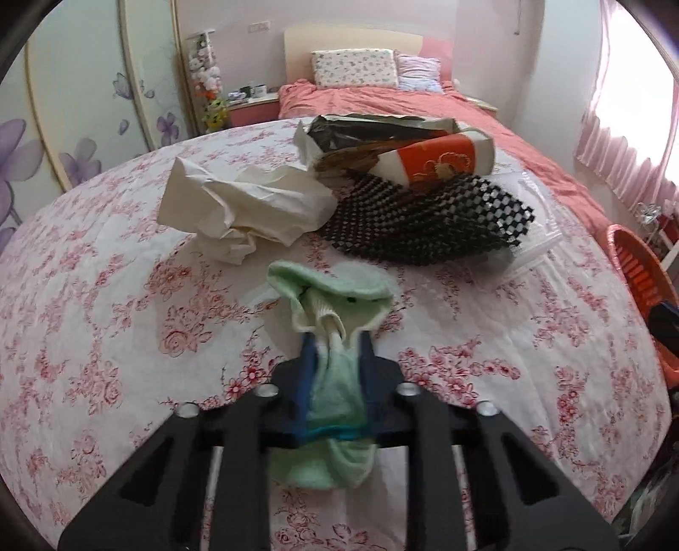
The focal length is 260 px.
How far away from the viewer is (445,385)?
11.5 centimetres

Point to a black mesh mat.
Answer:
(425,221)

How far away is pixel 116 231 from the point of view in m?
0.196

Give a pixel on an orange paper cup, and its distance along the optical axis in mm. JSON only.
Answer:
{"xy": [441, 161], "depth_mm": 150}

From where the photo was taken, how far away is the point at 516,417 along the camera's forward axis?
99mm

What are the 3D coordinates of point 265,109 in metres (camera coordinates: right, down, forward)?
(-0.546, -1.245, 1.601)

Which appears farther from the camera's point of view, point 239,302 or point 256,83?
point 256,83

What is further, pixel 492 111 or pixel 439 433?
pixel 492 111

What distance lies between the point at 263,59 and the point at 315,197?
90.34 inches

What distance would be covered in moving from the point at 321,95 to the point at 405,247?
1742 mm

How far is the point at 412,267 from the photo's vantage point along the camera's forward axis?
163mm

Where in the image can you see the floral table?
(106,297)

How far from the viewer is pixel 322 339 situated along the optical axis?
0.120 meters

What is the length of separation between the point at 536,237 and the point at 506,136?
5.025 ft

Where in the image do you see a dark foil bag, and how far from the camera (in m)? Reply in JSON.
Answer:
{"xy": [369, 132], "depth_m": 0.157}

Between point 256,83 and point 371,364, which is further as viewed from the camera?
point 256,83

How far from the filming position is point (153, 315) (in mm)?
137

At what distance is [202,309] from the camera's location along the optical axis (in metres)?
0.142

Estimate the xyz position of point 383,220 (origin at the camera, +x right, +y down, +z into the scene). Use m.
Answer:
(0.032, -0.040, 0.180)

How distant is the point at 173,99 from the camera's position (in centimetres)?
135.5

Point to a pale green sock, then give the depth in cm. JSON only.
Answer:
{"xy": [335, 305], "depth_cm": 13.5}

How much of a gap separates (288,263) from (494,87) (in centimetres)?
319.4
